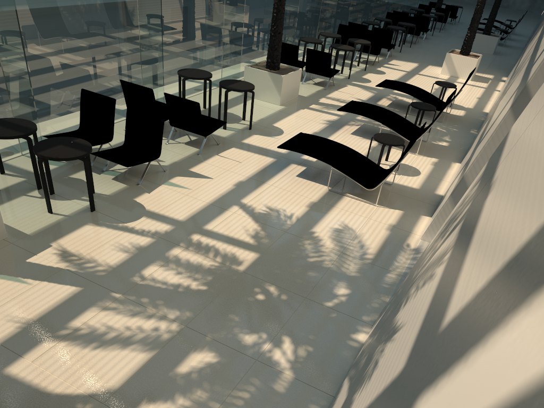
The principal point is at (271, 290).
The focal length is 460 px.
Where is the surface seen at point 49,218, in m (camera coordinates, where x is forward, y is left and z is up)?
(5.89, 2.83, 0.92)

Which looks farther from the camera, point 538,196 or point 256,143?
point 256,143

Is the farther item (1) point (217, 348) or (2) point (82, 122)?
(2) point (82, 122)

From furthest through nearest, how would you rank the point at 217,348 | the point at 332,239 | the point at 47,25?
1. the point at 47,25
2. the point at 332,239
3. the point at 217,348

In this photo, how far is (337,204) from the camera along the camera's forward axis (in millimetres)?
7103

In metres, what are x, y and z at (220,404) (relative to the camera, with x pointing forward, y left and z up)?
(3.95, 0.44, -0.97)

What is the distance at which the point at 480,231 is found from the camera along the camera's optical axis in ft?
6.72

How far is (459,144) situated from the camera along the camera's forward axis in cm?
996

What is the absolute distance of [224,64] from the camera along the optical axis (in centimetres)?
1097

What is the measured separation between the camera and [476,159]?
5.67 meters

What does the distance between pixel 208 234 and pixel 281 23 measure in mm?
6629

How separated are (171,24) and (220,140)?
8.62 ft

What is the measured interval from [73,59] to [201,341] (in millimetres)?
5620

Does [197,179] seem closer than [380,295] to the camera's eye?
No

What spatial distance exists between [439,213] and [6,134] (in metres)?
5.72

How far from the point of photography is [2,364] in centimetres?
402

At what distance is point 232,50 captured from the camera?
35.1 ft

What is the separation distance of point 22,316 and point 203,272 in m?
1.91

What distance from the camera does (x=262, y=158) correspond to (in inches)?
321

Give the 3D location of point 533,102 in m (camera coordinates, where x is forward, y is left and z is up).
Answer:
(3.19, -1.80, 1.30)

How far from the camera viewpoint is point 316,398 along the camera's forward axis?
162 inches

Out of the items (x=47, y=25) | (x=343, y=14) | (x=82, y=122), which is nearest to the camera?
(x=47, y=25)

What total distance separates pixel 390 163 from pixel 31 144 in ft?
19.5
